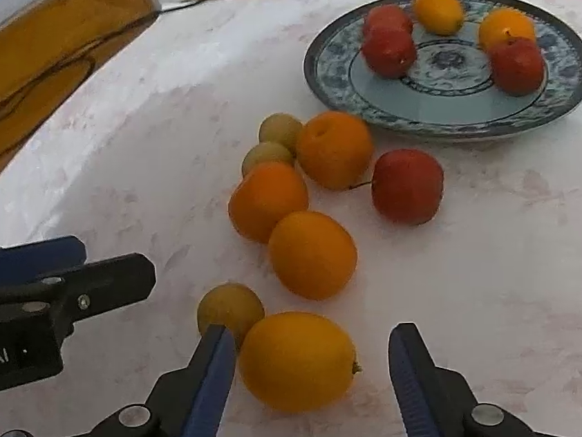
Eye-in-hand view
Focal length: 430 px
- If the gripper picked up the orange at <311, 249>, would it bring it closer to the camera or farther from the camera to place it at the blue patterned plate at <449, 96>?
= farther
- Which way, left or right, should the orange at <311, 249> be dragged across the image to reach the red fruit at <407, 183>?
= right
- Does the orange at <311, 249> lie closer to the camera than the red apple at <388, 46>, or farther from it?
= closer
